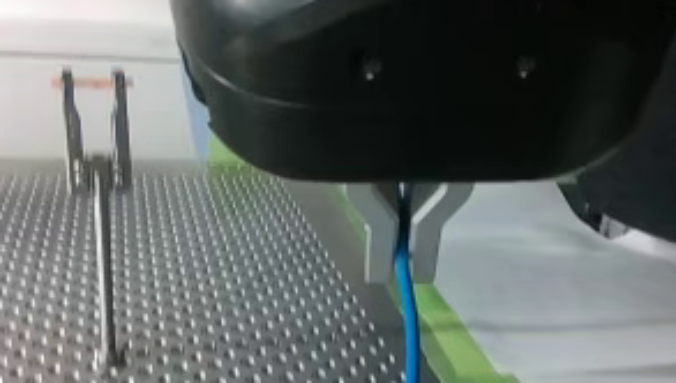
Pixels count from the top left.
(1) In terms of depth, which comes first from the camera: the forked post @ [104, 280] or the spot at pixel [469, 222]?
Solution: the forked post @ [104, 280]
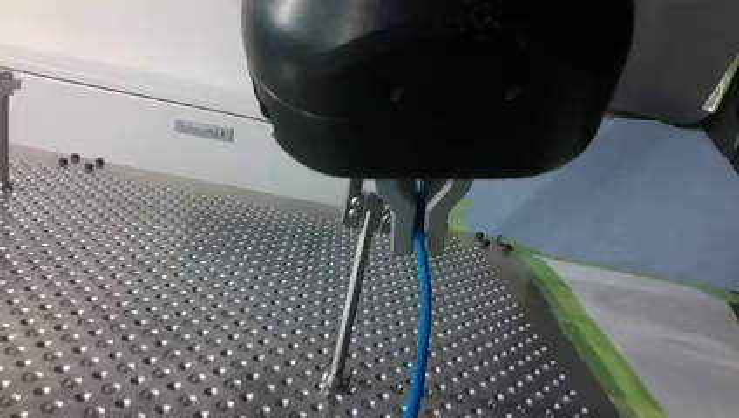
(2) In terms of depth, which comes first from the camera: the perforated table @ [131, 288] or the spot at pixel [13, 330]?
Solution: the spot at pixel [13, 330]
